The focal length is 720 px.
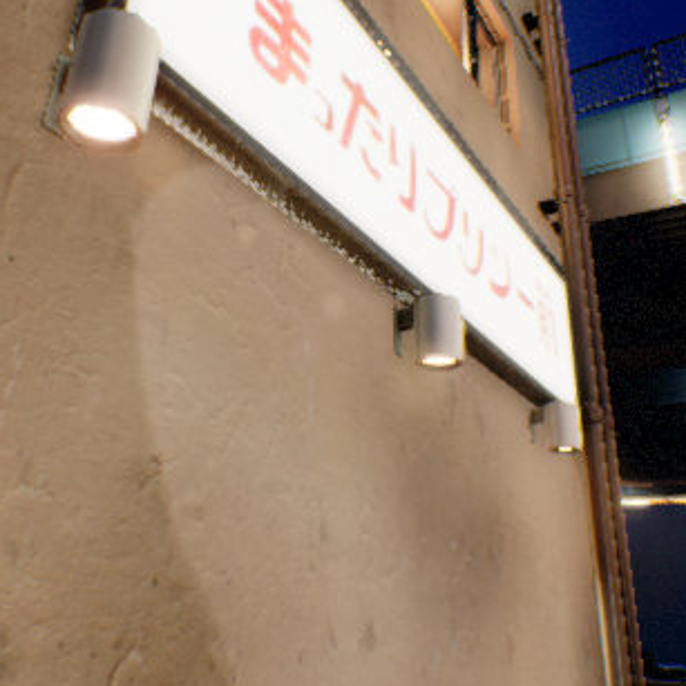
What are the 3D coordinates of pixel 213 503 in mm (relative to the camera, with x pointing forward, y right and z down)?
(2949, -537, 633)

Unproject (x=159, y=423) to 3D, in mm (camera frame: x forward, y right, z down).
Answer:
(2736, -711, 294)

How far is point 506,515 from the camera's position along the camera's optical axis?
5.89m

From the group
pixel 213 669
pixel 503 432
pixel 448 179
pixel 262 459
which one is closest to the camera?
pixel 213 669

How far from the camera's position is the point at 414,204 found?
15.2 feet

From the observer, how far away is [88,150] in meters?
2.57

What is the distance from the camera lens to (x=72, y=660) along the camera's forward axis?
2.30 m

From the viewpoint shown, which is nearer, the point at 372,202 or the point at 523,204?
the point at 372,202

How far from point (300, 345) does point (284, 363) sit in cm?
18

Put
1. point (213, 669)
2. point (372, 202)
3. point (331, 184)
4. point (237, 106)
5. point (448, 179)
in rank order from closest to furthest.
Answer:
point (213, 669) → point (237, 106) → point (331, 184) → point (372, 202) → point (448, 179)

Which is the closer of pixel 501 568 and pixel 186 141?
pixel 186 141

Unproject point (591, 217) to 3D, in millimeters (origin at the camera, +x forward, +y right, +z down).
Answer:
(14867, 4996, -2644)

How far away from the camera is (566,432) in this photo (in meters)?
6.49

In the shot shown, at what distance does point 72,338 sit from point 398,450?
8.12ft

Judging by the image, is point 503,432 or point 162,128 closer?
point 162,128

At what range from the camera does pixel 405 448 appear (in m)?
4.53

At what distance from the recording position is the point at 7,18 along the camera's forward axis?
7.56ft

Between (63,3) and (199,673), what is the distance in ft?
8.48

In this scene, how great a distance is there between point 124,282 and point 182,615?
1.25 m

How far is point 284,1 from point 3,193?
2008 mm

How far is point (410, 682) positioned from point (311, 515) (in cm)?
129

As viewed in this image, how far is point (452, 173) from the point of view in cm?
536

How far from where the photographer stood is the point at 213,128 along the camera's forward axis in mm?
2947
